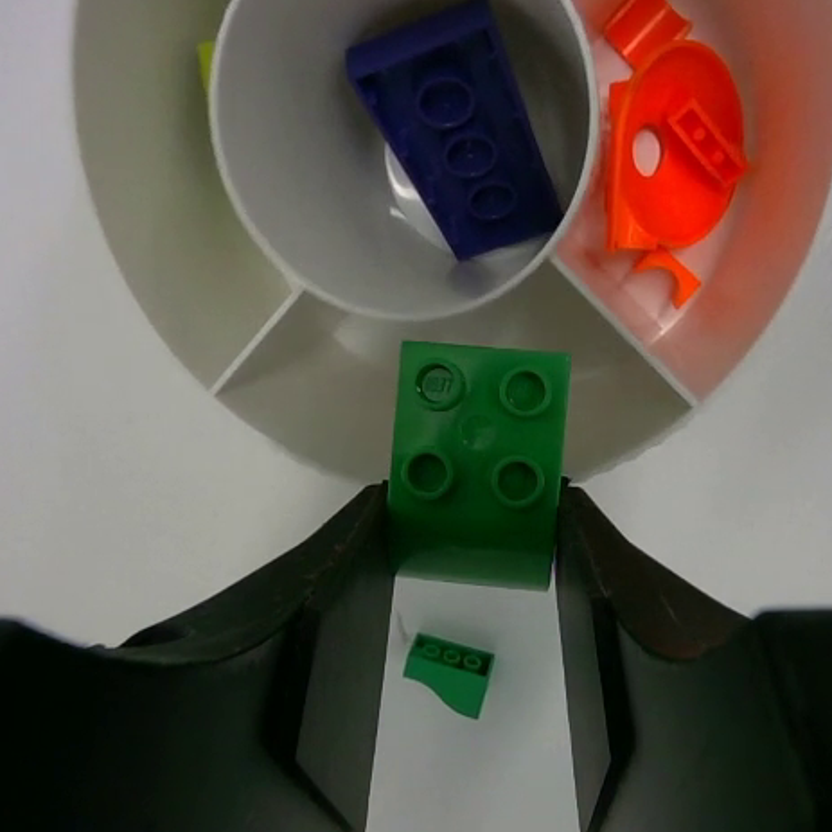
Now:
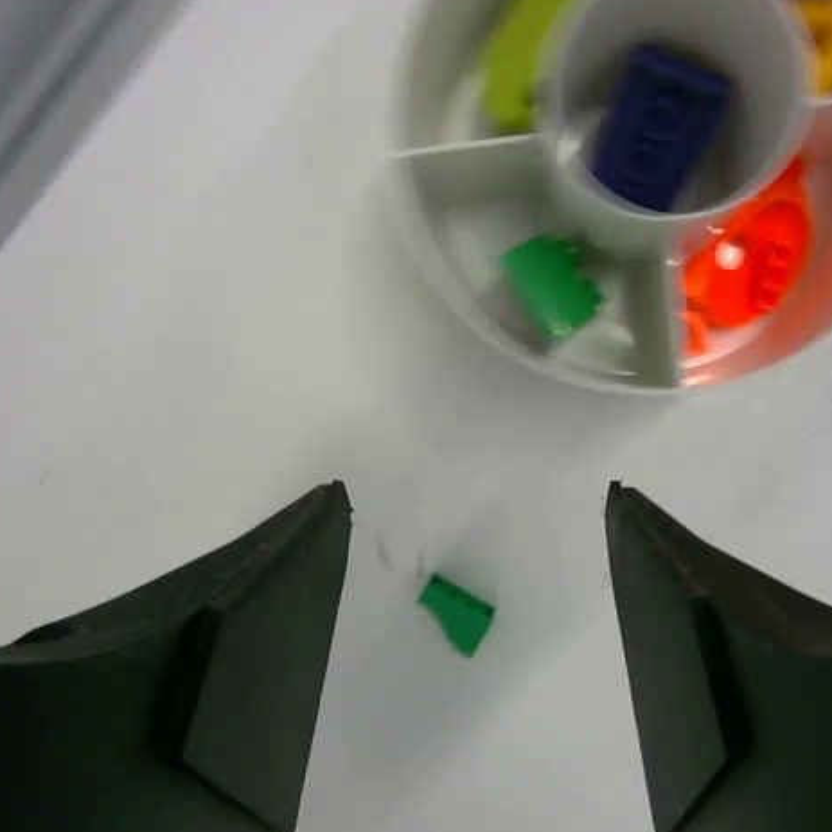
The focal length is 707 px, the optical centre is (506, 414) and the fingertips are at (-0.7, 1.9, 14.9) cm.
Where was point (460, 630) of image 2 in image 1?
[457, 694]
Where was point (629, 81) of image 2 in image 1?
[374, 98]
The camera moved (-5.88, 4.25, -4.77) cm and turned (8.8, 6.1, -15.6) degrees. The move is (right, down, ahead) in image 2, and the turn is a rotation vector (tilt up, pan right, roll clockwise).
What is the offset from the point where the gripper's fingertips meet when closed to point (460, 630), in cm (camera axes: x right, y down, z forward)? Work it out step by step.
Match in image 1: (457, 694)
Lens distortion: small
Without the rotation = (457, 694) rotated by (-8.8, -6.1, 15.6) degrees = (278, 797)
Parallax in x = 278 - 460 = -182 px
Pixels from centre = 278 - 506 = -228 px
Depth = (focal length * move right - pixels from centre * move ahead) / parallax = (707 * (-5.88) - (-228) * (-4.77)) / (-182) = (-4157.16 - 1087.56) / (-182) = -5244.72 / (-182) = 28.8 cm
Right of the camera = (x - centre x) * depth / focal length = (460 - 506) * 28.8 / 707 = -1.9 cm
Down from the camera = (y - centre y) * depth / focal length = (630 - 414) * 28.8 / 707 = 8.8 cm
From the fingertips = (right, down, depth) - fingertips = (-1.9, 8.8, 28.8) - (-0.7, 1.9, 14.9) = (-1.2, 6.9, 13.9) cm
Would closing now pinch that exact spot? no
